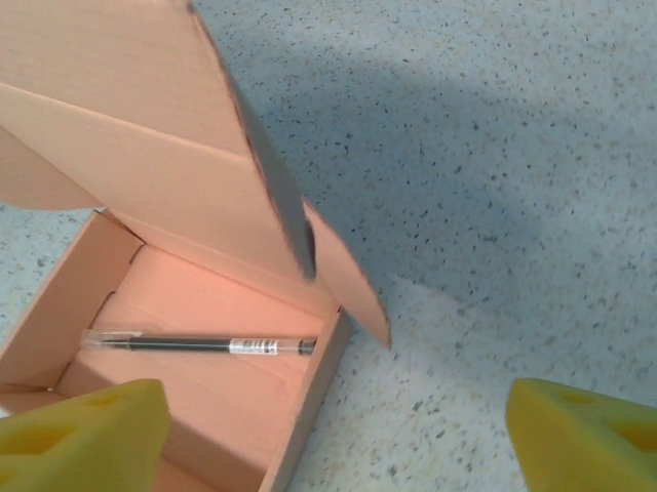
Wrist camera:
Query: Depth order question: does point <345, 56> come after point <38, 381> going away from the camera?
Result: Yep.
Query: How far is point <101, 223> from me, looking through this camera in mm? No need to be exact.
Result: Depth: 224 millimeters.
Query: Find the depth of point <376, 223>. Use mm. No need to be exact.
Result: Point <376, 223> sits about 234 millimeters away.
